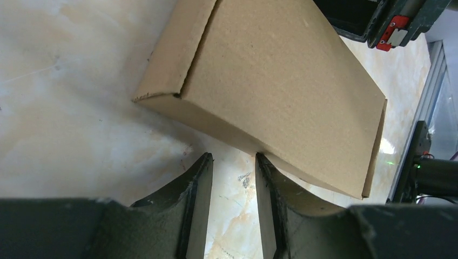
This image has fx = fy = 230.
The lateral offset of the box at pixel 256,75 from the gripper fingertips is 1.1 centimetres to the right.
